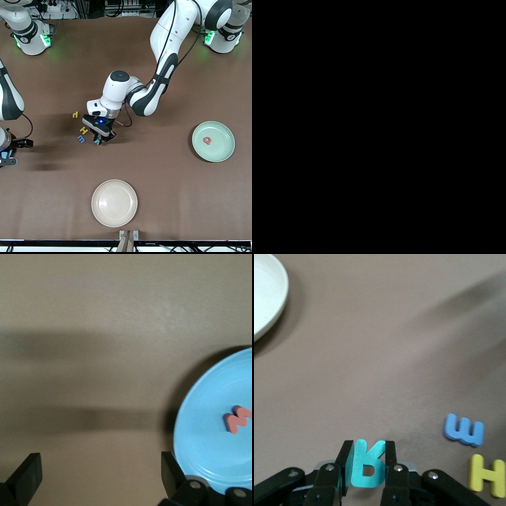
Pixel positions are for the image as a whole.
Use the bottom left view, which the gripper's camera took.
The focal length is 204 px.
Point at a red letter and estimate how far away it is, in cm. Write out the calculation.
Position in the image: (239, 419)
Edge pixels: (226, 427), (247, 409)
Size in the image = √((247 - 226)² + (427 - 409)²) = 28 px
Real size ≈ 3.1 cm
Depth = focal length × real size / size in the image = 204 × 3.1 / 28 = 22.6 cm
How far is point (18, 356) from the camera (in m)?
0.221
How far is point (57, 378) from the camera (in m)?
0.229
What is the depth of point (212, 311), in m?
0.221
